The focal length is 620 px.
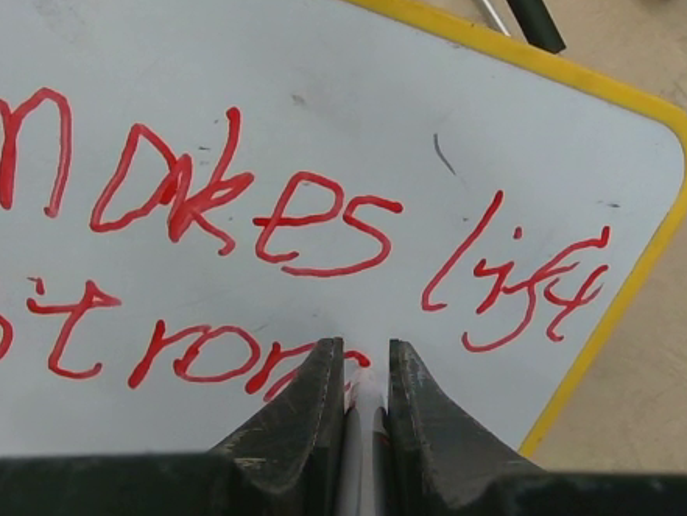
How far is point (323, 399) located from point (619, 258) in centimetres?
12.8

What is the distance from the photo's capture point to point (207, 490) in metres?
0.03

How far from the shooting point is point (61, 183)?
0.16 meters

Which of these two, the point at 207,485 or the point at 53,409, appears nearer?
the point at 207,485

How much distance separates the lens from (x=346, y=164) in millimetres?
164

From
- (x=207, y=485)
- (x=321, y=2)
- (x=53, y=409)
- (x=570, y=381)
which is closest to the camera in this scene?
(x=207, y=485)

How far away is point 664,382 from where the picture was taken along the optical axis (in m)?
0.31

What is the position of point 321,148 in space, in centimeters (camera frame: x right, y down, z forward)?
(-0.5, -2.8, 16.2)

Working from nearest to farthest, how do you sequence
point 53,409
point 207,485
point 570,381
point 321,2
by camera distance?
point 207,485 < point 321,2 < point 53,409 < point 570,381

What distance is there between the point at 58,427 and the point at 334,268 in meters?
0.10

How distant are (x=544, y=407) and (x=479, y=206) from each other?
3.48 inches

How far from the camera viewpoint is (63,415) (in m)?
0.19

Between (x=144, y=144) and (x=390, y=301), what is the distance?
83mm

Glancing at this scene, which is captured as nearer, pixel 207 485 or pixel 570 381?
pixel 207 485

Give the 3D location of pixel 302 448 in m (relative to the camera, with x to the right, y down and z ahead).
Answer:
(-0.005, 0.026, 0.084)

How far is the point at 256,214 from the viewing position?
16.9 cm

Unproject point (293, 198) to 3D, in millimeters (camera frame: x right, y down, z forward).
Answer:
(-13, -16, 168)

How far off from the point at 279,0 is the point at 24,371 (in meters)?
0.13

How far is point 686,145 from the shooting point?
0.17 meters

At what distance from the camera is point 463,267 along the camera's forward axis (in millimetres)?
185

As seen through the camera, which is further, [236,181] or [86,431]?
[86,431]

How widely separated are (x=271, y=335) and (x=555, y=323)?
0.09 m

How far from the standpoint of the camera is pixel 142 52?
146 millimetres
